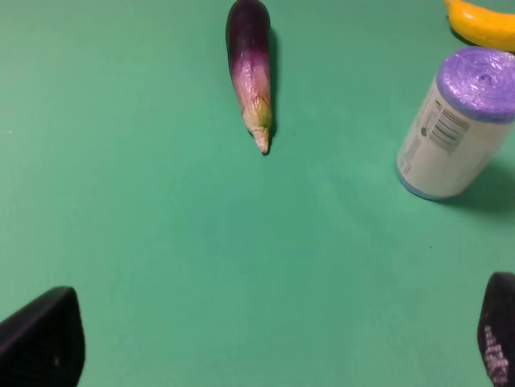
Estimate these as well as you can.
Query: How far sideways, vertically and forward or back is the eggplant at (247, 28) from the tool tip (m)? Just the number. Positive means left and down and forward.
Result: [+0.015, -0.041, +0.374]
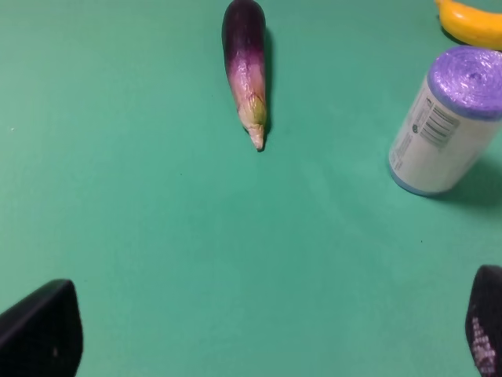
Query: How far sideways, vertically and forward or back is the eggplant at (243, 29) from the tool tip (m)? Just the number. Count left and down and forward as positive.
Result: [+0.012, -0.039, +0.373]
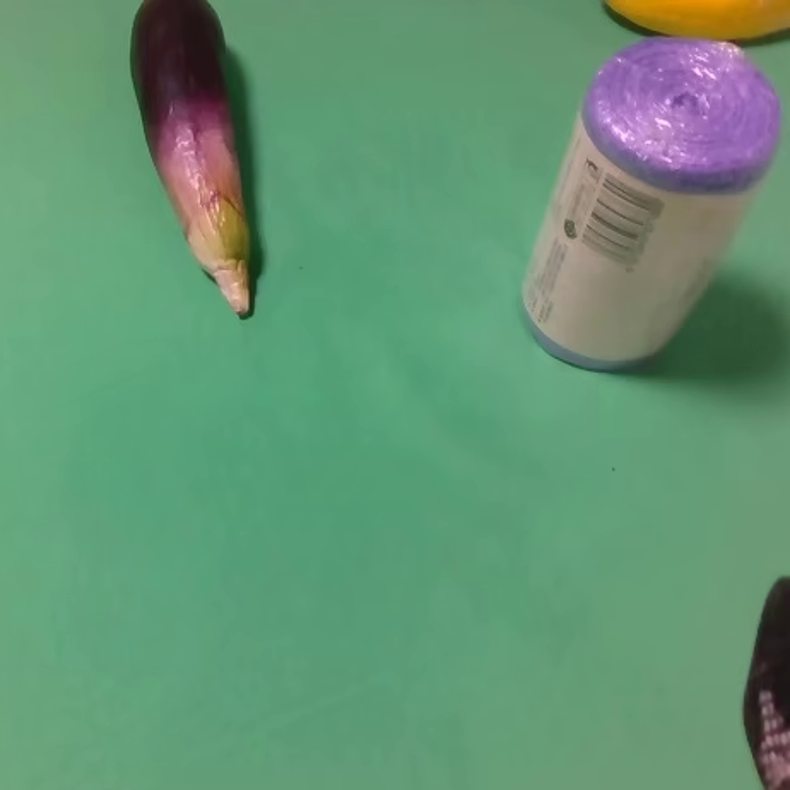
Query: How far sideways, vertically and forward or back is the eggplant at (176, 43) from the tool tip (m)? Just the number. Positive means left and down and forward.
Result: [+0.046, -0.047, +0.377]
